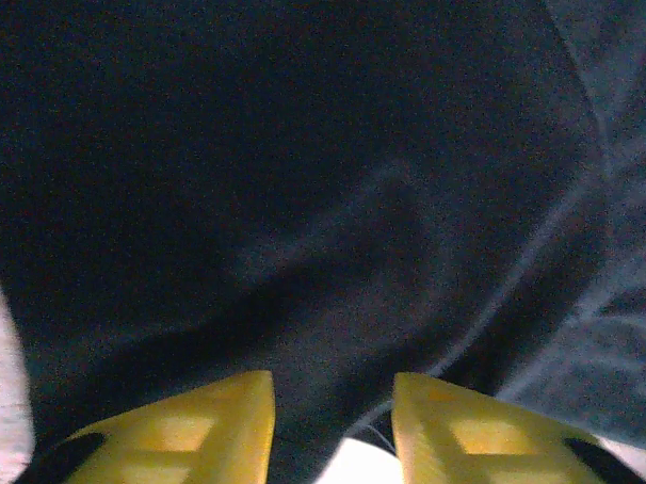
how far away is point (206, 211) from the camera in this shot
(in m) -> about 0.102 m
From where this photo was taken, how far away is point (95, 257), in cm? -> about 10.0 cm
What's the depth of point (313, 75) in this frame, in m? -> about 0.097 m
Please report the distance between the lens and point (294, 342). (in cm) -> about 12.5 cm
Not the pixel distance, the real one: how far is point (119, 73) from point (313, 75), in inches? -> about 1.6 in
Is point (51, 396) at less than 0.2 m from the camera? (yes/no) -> yes
